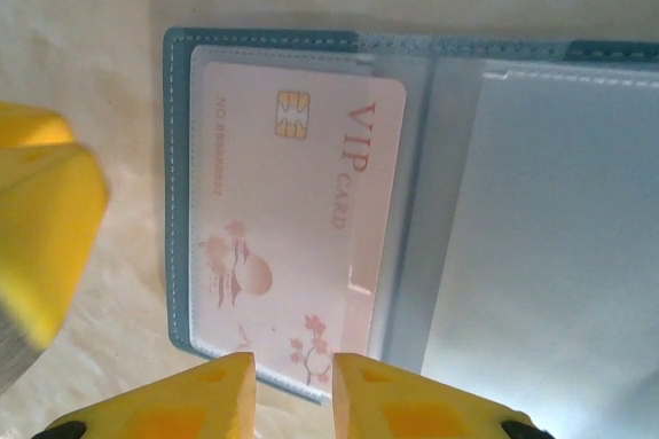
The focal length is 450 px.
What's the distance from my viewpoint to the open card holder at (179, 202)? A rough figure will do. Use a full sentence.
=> From where the picture was taken, the open card holder at (179, 202) is about 148 mm away.
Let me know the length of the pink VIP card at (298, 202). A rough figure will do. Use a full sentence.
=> The estimated length of the pink VIP card at (298, 202) is 93 mm.
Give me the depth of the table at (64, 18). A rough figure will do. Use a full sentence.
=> In this image, the depth of the table at (64, 18) is roughly 156 mm.
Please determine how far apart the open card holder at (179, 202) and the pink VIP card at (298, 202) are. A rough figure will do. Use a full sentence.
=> In the real scene, the open card holder at (179, 202) and the pink VIP card at (298, 202) are separated by 44 mm, point to point.
